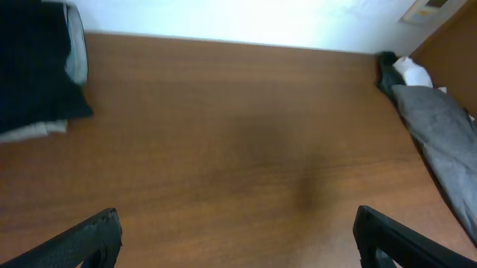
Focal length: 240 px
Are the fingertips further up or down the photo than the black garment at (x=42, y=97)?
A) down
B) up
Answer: A
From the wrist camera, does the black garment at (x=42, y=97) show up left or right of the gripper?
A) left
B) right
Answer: A
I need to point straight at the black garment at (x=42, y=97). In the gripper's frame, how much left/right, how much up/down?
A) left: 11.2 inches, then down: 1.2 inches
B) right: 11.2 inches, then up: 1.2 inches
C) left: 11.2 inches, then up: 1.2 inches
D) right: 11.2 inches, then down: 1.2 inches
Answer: A
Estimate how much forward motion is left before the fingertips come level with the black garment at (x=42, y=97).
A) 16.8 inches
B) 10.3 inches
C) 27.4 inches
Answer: B
